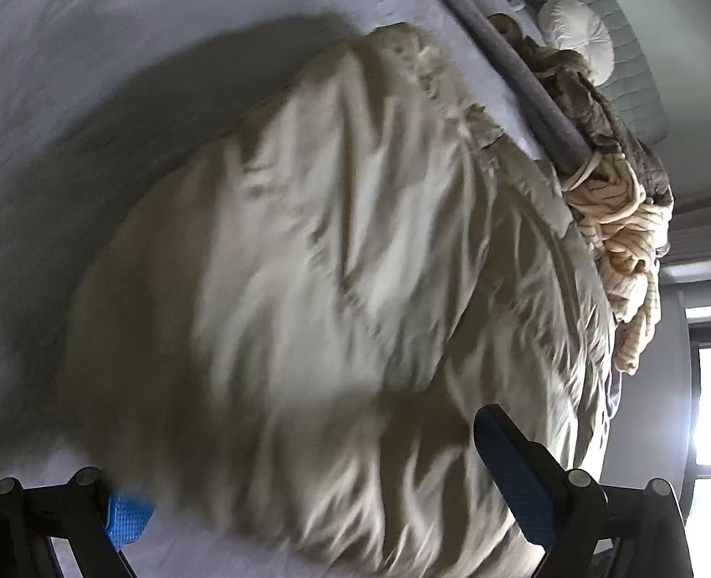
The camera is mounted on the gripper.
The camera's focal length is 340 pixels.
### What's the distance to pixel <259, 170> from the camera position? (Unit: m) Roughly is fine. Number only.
0.08

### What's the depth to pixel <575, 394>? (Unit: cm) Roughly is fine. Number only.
15

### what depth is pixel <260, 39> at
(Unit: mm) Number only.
119

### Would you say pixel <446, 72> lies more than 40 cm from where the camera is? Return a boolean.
False

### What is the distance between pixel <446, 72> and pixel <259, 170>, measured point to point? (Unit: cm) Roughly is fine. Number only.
17

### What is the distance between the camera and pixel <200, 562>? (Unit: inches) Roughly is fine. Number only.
3

